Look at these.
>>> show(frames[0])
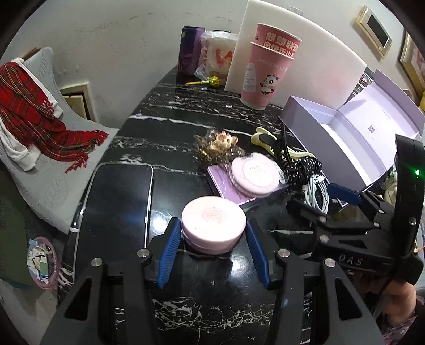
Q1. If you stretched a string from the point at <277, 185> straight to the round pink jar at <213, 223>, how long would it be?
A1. Around 0.088 metres, point to point.

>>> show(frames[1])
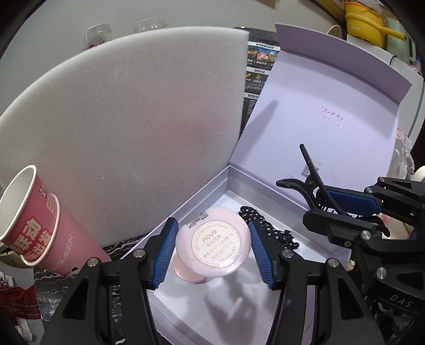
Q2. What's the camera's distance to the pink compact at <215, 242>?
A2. About 0.106 metres.

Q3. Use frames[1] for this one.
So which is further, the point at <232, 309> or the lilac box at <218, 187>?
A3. The lilac box at <218, 187>, I'd say.

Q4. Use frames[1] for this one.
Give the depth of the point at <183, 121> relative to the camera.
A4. About 0.161 metres.

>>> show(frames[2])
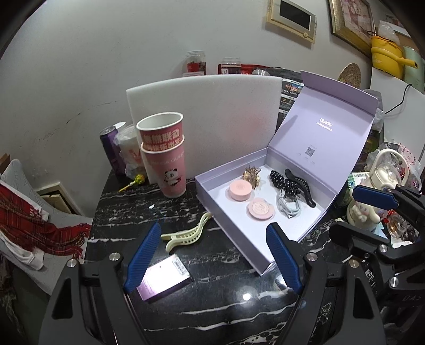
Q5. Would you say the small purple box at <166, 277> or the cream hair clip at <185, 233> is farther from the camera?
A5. The cream hair clip, it's more distant.

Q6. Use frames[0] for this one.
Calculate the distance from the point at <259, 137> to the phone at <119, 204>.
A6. Somewhere around 0.180 metres.

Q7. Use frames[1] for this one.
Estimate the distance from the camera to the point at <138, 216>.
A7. Its depth is about 0.206 metres.

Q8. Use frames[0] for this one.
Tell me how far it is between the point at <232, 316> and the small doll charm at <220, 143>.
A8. roughly 0.165 metres

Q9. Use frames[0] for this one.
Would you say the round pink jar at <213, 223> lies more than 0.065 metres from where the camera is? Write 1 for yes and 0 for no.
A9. 1

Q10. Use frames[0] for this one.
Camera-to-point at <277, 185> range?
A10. The depth is 0.160 metres.

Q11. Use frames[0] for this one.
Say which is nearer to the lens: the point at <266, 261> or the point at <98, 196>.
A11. The point at <266, 261> sits closer.

